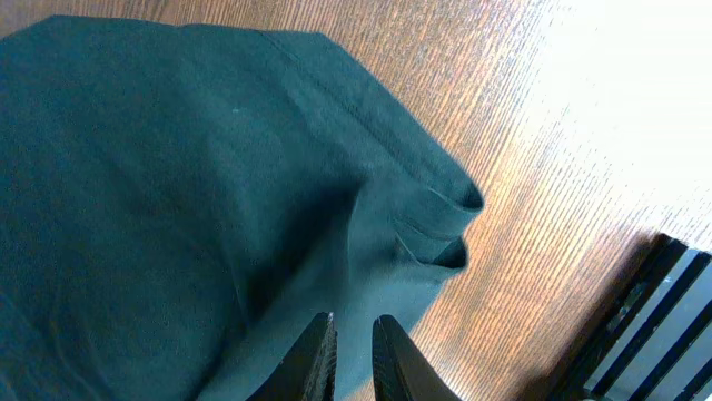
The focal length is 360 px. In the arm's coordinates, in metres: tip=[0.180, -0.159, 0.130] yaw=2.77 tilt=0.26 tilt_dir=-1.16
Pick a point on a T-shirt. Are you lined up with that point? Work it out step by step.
T-shirt: at (250, 167)
Spot straight below the gripper: (394, 203)
Gap right in the image ≈ -0.097 m
Gap up in the image ≈ 0.019 m
Image right, in the arm's axes = (cos(yaw), sin(yaw)) = (cos(2.77), sin(2.77)) = (-0.932, 0.363)
Image up, in the arm's axes = (-sin(yaw), cos(yaw)) = (-0.363, -0.932)
Move = gap right × image right + gap up × image up = -0.097 × (-0.932, 0.363) + 0.019 × (-0.363, -0.932) = (0.084, -0.053) m
Target = tip + move = (0.180, -0.159) + (0.084, -0.053) = (0.264, -0.212) m
Distance to move = √(0.084² + (-0.053)²) = 0.099 m
Lined up (within 0.02 m)? 0.099 ≥ 0.02, so no
